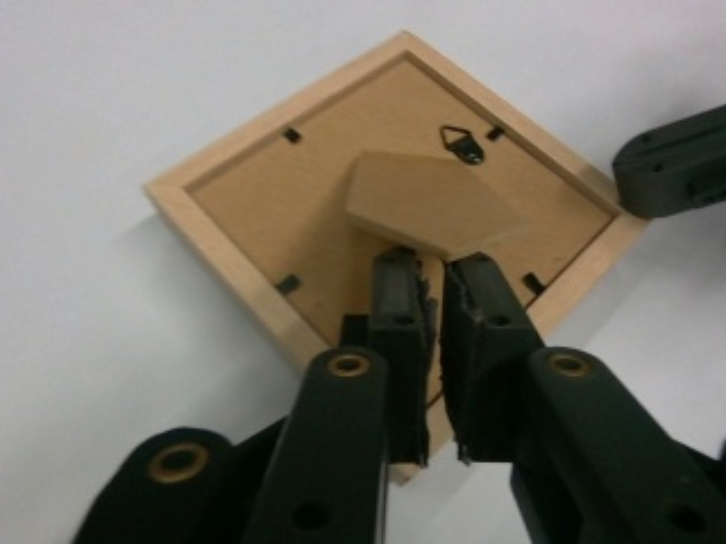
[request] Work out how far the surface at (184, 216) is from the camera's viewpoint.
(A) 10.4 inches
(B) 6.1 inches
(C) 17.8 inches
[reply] B
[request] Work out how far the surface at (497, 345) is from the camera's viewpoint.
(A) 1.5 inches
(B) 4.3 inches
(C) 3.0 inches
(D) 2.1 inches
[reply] C
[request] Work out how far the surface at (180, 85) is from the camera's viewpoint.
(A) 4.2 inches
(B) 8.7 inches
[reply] B
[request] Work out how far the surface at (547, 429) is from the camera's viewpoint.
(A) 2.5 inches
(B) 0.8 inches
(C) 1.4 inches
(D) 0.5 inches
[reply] A
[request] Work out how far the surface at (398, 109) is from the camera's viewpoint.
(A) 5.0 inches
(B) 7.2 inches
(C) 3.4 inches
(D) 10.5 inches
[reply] B
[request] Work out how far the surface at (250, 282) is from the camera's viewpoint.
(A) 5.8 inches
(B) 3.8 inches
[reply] A
